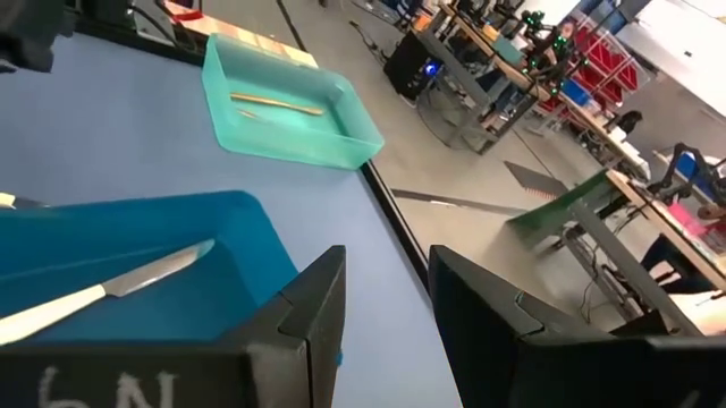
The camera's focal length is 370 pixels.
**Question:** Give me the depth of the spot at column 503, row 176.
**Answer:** 3.74 m.

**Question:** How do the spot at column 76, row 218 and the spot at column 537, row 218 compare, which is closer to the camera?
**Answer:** The spot at column 76, row 218.

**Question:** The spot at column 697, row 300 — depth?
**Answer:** 2.30 m.

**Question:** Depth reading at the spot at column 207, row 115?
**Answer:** 0.51 m.

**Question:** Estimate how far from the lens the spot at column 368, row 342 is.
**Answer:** 0.40 m.

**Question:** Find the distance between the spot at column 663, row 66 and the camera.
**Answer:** 4.59 m.

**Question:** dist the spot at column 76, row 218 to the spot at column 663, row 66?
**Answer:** 6.13 m.

